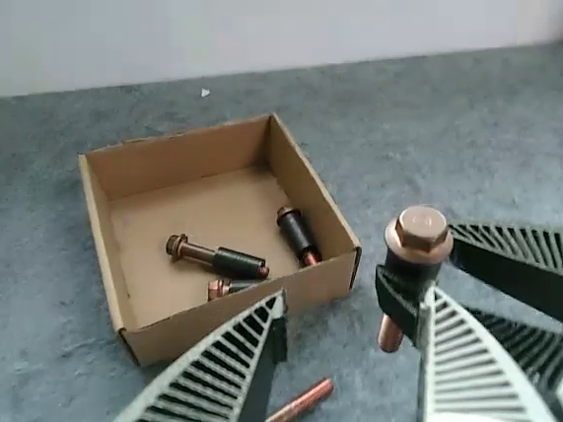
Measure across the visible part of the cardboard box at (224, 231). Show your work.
Physical size ≈ 15.1 cm
Edges: (99, 262), (335, 204)
Size in pixels = √((335 − 99)² + (262 − 204)²) = 243 px
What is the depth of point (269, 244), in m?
0.345
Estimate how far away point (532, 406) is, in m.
0.084
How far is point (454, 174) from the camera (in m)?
0.411
